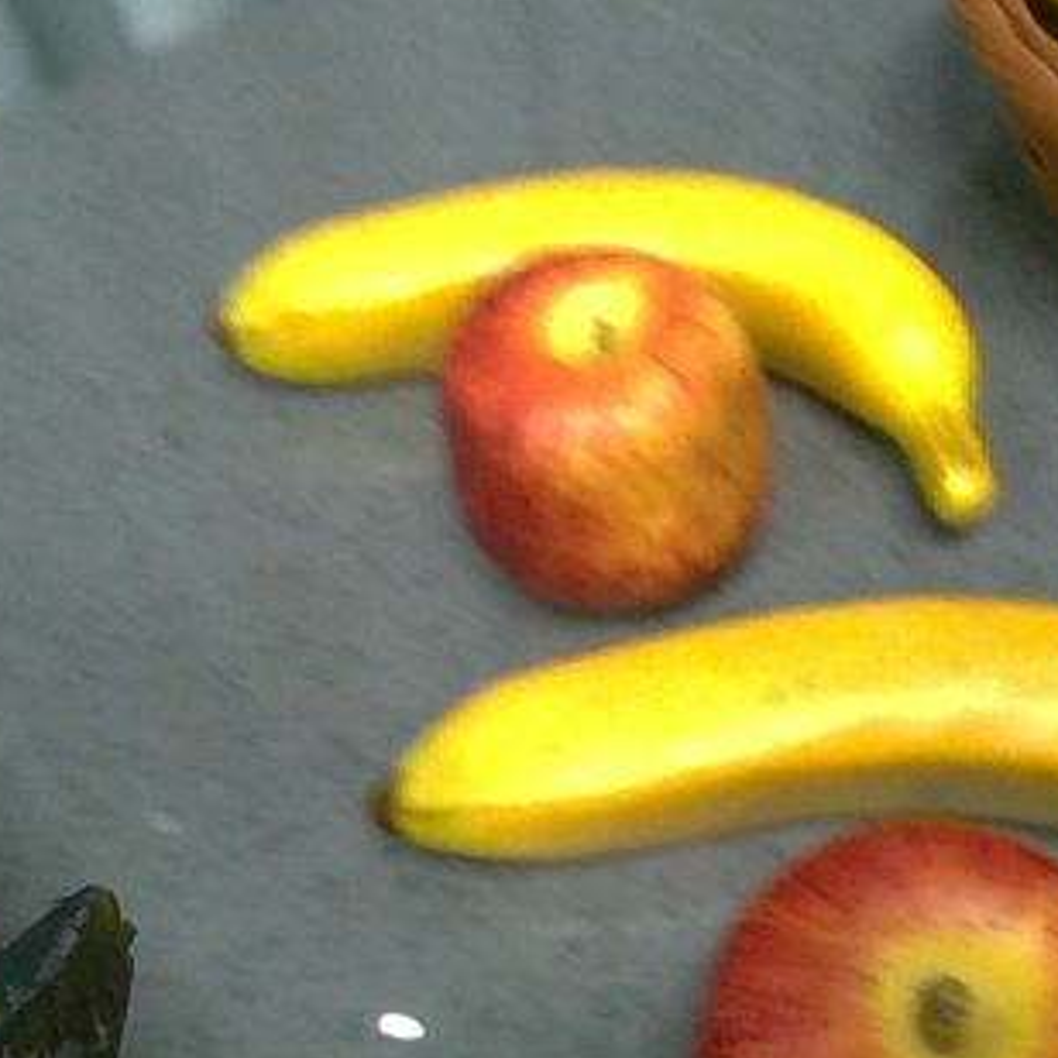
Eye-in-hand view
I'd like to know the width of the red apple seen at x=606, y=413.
Approximately 6.5 cm.
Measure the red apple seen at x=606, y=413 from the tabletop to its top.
Approximately 6.4 cm.
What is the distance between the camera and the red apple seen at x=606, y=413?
Approximately 25.7 cm.
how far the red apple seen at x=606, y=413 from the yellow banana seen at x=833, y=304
Approximately 8.3 cm.
